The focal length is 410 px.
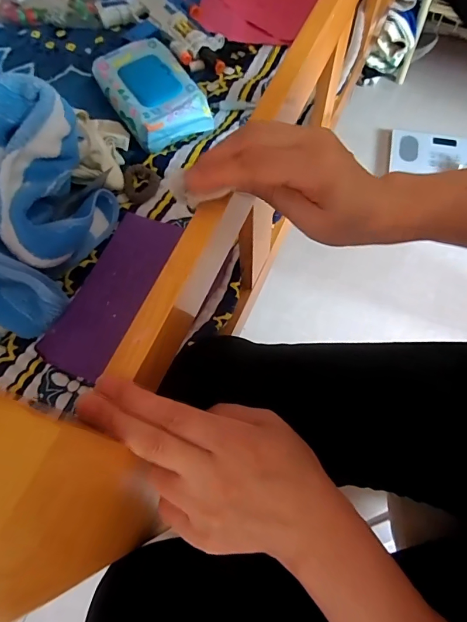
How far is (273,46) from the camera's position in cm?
62.4

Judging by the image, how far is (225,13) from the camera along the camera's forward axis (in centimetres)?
65.1

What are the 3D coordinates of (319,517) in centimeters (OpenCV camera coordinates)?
(4.8, 11.7, 23.5)

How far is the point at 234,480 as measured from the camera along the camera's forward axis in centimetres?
22.1

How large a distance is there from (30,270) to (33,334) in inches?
2.84

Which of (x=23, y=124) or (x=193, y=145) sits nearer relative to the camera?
(x=23, y=124)

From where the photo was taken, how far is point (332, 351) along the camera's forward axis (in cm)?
38.0

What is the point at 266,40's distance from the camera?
629mm

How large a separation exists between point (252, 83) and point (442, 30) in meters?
0.907

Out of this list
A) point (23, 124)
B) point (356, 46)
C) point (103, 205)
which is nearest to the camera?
point (23, 124)

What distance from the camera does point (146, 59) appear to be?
22.34 inches

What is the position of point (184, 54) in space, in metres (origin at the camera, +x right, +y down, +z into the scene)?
(-0.077, -0.399, 0.621)

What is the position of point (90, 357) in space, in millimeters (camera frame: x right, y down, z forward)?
(-147, 46, 414)

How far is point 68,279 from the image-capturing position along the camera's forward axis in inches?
19.17

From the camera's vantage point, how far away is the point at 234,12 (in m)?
0.653

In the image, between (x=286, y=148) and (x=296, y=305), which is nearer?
(x=286, y=148)

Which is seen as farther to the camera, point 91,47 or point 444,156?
point 444,156

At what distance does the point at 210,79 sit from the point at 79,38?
0.817 feet

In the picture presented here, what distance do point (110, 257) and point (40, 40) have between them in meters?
0.450

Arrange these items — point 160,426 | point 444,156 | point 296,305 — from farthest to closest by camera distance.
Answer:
point 444,156 → point 296,305 → point 160,426

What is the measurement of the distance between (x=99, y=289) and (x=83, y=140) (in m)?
0.184

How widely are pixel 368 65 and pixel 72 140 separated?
0.906 meters

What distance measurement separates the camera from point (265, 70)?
626 millimetres
